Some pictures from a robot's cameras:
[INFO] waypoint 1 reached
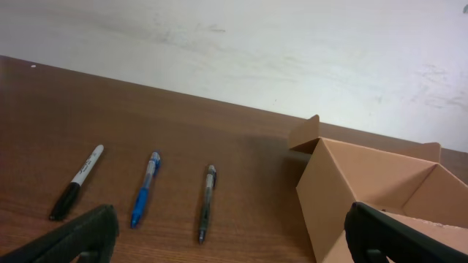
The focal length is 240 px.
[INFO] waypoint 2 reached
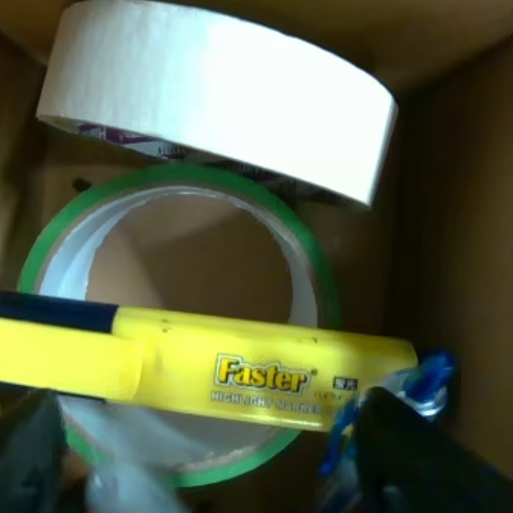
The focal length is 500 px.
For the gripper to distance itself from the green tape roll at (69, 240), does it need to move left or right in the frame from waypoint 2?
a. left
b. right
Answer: b
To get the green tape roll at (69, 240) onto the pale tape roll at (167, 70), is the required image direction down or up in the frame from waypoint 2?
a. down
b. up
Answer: b
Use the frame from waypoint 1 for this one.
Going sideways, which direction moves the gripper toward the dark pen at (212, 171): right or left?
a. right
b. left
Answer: b
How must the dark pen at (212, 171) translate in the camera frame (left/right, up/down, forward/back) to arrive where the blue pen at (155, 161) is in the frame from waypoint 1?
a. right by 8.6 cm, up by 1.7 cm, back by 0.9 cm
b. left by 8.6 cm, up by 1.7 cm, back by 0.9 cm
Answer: b
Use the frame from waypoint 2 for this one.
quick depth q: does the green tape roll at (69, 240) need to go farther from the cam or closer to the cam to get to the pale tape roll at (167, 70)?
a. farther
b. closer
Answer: b
